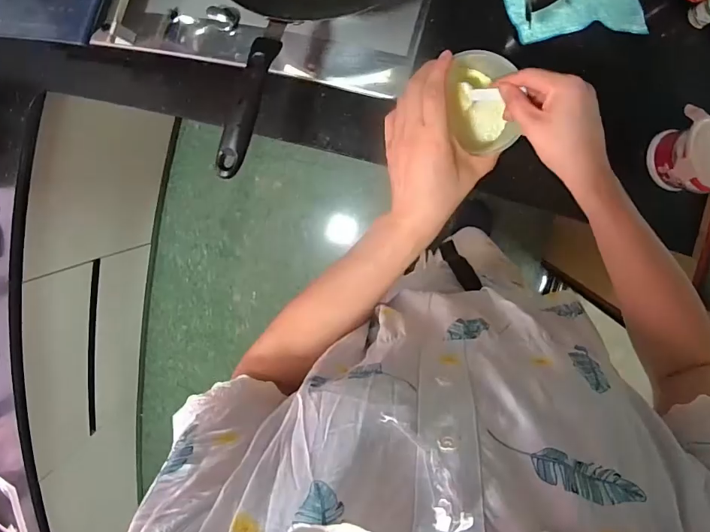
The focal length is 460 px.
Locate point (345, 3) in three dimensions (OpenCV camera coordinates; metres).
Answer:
(-0.020, -0.377, 0.592)

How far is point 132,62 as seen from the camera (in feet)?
2.237

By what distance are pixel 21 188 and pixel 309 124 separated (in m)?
0.664

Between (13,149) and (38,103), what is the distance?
0.112m

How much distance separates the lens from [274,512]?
226 mm

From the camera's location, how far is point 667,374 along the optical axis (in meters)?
0.344

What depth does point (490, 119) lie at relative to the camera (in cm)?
46.5

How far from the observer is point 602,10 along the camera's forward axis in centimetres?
56.3

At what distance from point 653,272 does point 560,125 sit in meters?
0.152

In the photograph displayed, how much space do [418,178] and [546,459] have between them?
0.866ft

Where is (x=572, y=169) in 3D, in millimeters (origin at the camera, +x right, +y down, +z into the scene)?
(182, -79, 350)

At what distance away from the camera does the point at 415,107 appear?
1.297ft

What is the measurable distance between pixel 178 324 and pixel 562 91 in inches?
63.23

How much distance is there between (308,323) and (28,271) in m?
0.885

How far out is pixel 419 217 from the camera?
0.413m

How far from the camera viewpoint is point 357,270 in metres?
0.419

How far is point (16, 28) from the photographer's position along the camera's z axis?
1.798 feet

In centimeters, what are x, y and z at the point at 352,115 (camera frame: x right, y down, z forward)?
(-0.6, -22.5, 66.7)
